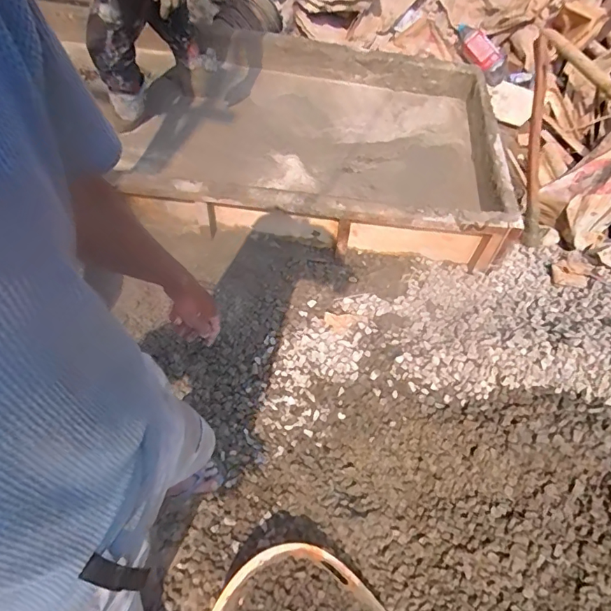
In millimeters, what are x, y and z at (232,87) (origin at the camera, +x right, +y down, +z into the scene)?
(-299, -893, 1919)

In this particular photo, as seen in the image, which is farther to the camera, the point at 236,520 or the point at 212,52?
the point at 212,52

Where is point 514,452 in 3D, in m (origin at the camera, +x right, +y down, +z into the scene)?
(0.492, 0.346, 1.104)

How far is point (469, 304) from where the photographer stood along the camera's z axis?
59.58 inches

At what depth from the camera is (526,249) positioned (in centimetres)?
174.8

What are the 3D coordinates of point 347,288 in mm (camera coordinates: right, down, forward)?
(141, -57, 1561)

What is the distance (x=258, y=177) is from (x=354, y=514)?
1.19 meters

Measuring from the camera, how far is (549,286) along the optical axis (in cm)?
158.1

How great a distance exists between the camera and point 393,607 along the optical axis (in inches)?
47.17

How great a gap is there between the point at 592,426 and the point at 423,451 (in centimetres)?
40.7

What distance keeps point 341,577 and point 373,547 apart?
11.2 centimetres

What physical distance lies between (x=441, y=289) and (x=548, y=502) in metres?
0.71

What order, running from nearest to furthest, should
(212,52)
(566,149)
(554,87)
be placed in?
(212,52) → (566,149) → (554,87)

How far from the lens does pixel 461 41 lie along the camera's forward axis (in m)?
2.29

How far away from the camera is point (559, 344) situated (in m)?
1.20

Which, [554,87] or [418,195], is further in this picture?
[554,87]

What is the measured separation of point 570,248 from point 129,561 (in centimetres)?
175.4

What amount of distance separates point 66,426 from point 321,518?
1.11 metres

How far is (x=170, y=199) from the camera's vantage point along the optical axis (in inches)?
59.83

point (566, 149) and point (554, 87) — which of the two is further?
point (554, 87)

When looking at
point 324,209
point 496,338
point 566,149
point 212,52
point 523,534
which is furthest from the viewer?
point 566,149

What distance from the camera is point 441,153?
1879 millimetres

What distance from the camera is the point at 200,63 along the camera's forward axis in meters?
1.78
